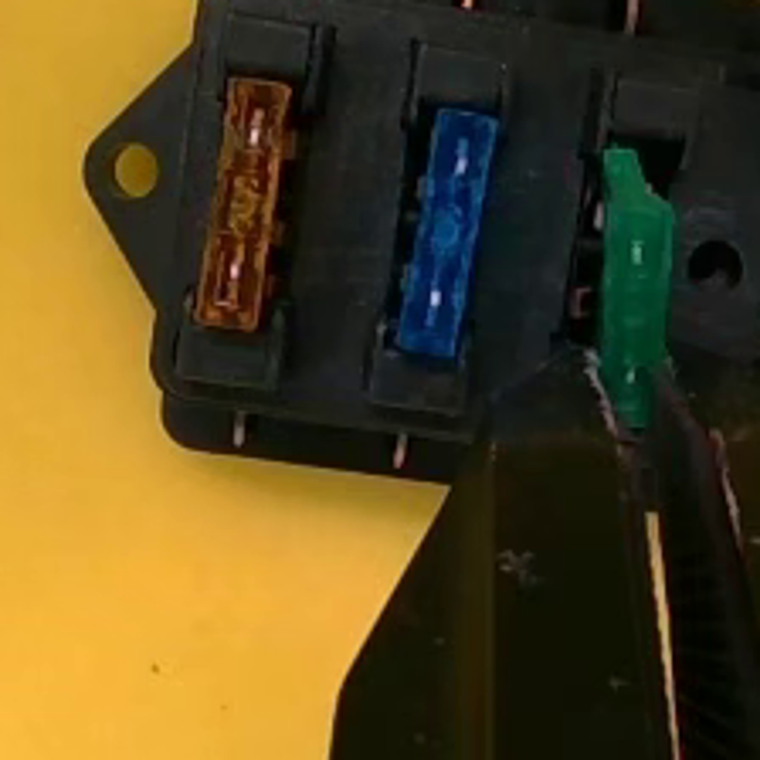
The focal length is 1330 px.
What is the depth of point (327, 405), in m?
0.12
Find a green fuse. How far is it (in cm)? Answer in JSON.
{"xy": [639, 218], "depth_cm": 10.9}
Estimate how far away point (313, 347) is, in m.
0.12
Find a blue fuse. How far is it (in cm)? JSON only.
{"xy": [459, 157], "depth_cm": 11.1}
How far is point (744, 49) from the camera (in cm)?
13.1
